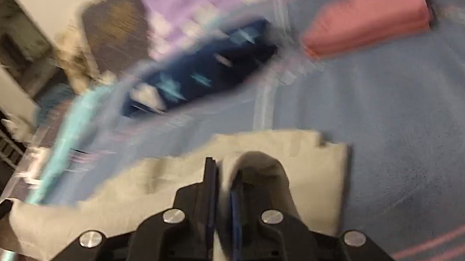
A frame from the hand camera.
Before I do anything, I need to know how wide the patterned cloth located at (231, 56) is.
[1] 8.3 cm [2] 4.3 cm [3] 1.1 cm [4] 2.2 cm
1
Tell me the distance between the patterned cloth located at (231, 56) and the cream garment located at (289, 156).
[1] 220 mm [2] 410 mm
1
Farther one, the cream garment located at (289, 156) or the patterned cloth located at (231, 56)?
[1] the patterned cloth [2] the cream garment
1
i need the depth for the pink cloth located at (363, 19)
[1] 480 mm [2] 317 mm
2
